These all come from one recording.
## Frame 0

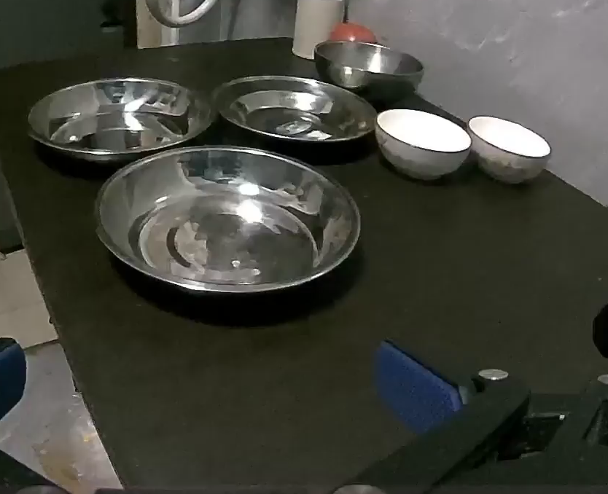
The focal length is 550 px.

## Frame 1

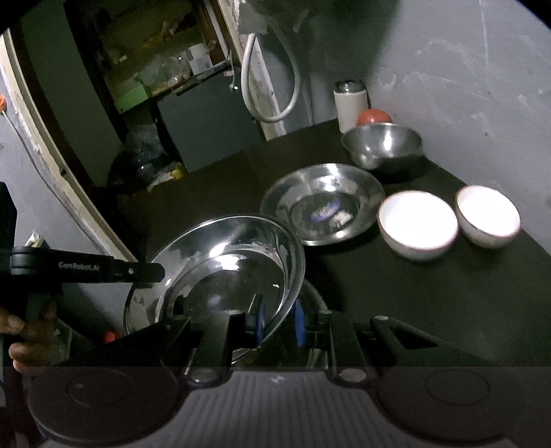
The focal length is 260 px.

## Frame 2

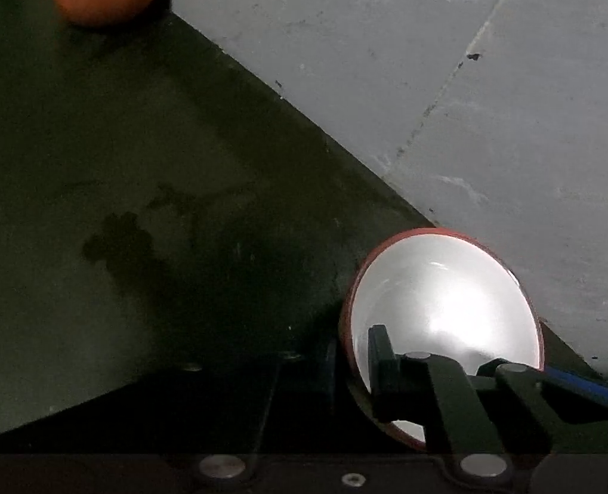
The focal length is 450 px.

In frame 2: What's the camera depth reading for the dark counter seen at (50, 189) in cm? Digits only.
18.6

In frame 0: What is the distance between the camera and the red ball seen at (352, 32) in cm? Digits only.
65.7

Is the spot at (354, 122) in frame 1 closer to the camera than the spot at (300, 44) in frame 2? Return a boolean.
False

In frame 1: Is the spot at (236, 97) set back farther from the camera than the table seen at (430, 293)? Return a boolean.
True

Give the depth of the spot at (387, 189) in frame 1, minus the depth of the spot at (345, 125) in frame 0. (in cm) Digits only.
-19.0

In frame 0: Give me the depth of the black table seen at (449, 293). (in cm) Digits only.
34.8

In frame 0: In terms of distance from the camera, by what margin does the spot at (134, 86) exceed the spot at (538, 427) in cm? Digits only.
39.9

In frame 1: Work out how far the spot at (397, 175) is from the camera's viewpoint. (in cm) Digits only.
35.6

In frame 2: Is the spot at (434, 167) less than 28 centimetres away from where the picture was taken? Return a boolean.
True

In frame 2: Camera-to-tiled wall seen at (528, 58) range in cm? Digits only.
14.3

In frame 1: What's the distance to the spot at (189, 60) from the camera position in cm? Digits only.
147.3

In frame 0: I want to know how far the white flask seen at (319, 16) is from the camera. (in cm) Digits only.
69.1

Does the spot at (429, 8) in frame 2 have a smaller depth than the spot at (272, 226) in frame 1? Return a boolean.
True

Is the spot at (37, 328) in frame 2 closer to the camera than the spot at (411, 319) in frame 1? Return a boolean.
True

